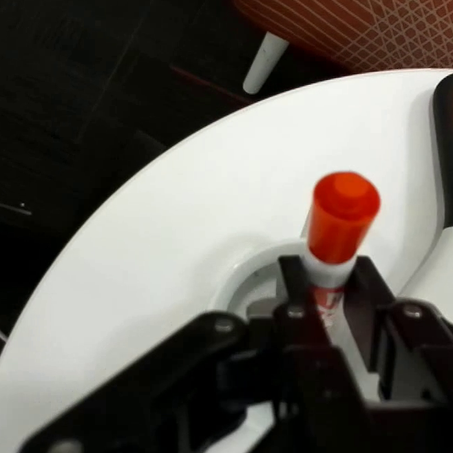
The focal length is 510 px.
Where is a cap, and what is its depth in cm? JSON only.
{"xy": [345, 208], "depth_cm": 12.6}
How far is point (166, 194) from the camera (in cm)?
33.5
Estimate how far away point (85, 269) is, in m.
0.329
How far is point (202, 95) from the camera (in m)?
1.116
